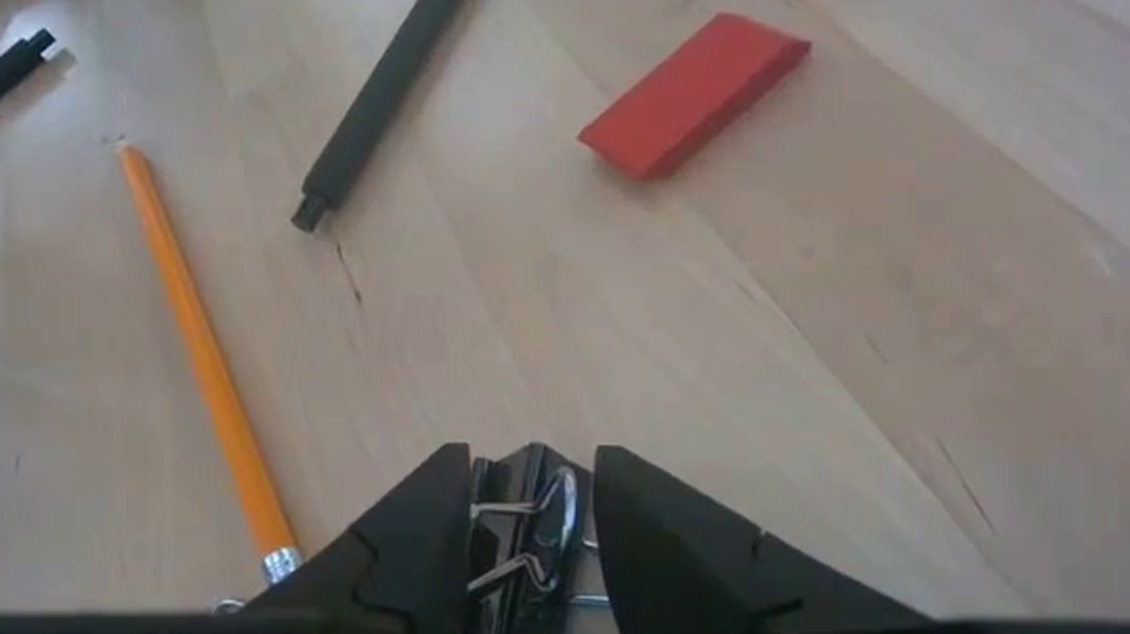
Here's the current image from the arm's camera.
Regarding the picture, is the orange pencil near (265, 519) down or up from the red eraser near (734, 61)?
down
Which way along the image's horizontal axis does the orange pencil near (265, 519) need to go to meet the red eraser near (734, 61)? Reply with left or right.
right
